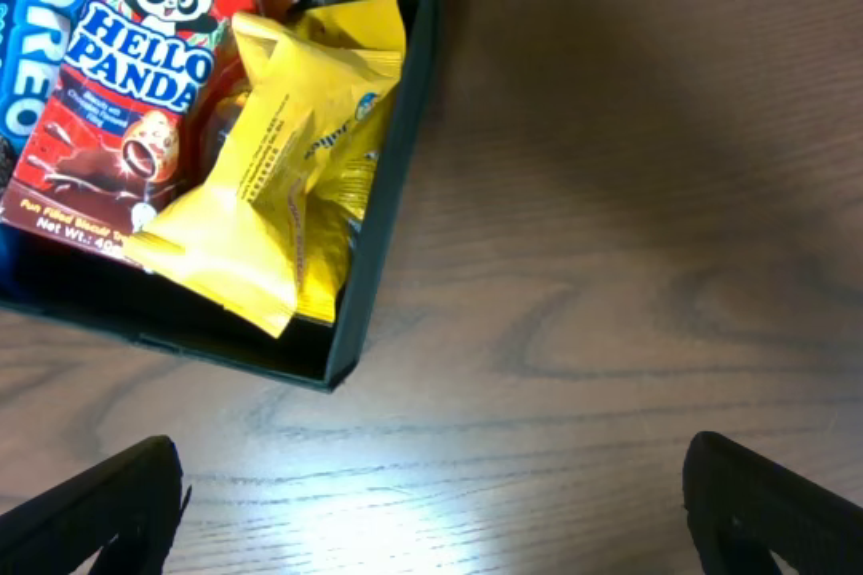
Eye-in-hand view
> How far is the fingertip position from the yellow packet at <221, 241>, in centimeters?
My estimate: 12.8 cm.
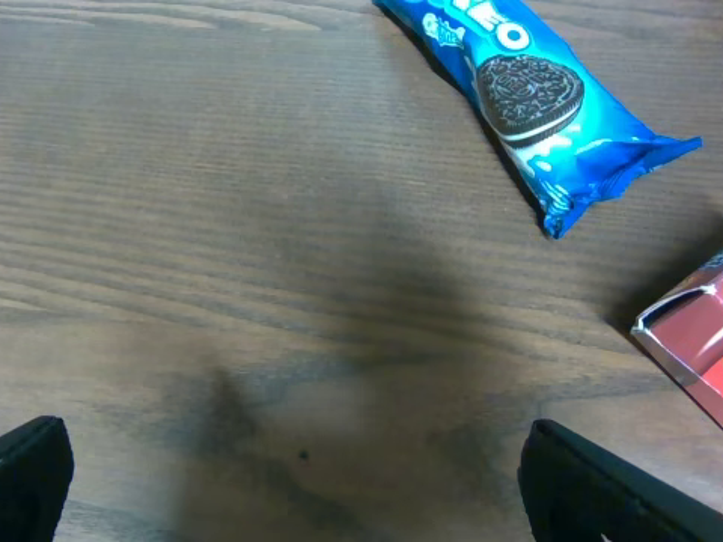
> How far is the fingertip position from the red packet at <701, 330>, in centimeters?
My estimate: 13.5 cm.
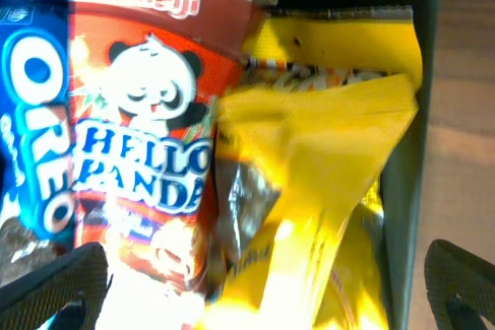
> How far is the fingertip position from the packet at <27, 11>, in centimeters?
My estimate: 13.4 cm.
